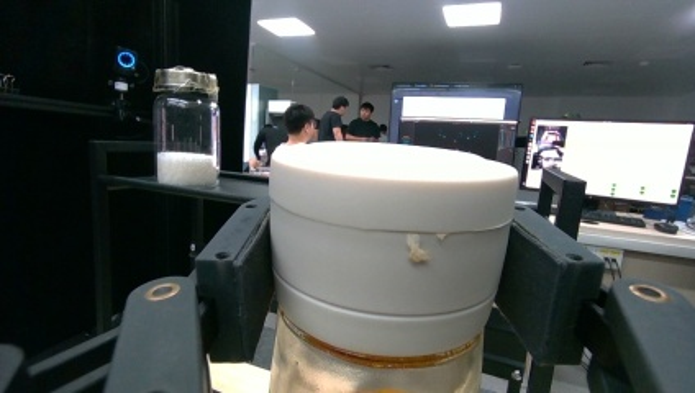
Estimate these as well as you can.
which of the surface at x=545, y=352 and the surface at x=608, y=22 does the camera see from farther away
The surface at x=608, y=22.
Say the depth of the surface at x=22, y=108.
3.6 feet.
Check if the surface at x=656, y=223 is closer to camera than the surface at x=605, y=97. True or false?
True.
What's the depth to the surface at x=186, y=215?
5.0 feet.
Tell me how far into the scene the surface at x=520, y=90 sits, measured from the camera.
11.8 feet.
